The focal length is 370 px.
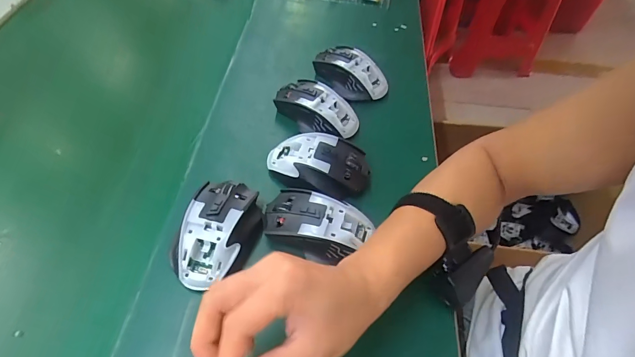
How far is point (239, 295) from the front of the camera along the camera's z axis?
0.238 metres

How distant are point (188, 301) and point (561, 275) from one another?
0.370 metres

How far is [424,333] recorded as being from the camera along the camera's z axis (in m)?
0.331

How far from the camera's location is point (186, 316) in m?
0.336

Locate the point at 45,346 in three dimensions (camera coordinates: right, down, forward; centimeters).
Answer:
(-24.0, 14.9, 32.5)

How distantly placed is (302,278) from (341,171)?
0.196 m

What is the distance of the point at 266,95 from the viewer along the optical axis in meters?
0.512

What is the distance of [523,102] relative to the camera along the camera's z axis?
174.2cm

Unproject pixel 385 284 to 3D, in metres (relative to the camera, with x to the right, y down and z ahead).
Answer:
(0.052, 0.081, 0.281)

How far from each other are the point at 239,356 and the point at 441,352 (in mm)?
194

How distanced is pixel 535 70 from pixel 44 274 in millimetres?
2140

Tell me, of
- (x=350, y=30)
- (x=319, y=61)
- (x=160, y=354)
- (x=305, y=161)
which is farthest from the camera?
(x=350, y=30)

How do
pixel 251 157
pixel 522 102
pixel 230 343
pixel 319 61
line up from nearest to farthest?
pixel 230 343
pixel 251 157
pixel 319 61
pixel 522 102

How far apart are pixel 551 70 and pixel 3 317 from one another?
2.316m

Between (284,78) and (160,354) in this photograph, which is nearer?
(160,354)

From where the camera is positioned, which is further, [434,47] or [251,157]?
[434,47]

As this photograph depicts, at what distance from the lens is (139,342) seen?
321mm

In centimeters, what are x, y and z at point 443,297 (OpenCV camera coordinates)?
(11.6, 11.0, 33.8)

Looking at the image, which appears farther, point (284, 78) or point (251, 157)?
point (284, 78)

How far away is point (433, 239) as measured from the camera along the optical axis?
0.319 metres

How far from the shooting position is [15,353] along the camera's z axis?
12.57 inches

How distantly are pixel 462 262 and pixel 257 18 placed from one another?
1.670ft

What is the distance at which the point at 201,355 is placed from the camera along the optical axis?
0.228m
